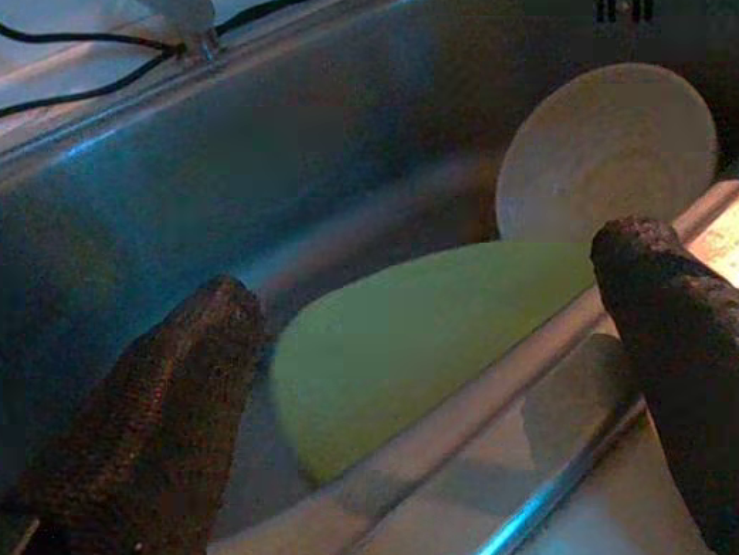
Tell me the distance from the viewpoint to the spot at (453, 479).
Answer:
~10.0 cm
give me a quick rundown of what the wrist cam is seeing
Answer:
The camera is looking down into a metal sink, with dark textured gripper fingers reaching in from the bottom left and the right. A green rounded item sits between the fingertips, and a pale round dish leans behind it. Black cables run along the counter at the top left.
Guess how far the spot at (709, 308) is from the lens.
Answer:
~7.1 cm
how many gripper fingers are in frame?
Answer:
Two gripper fingers are in frame.
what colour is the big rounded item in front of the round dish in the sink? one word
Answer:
Green
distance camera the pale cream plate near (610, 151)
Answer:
~30.3 cm
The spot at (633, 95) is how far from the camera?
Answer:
~29.3 cm
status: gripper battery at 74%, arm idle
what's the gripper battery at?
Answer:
The gripper battery is at 74%.
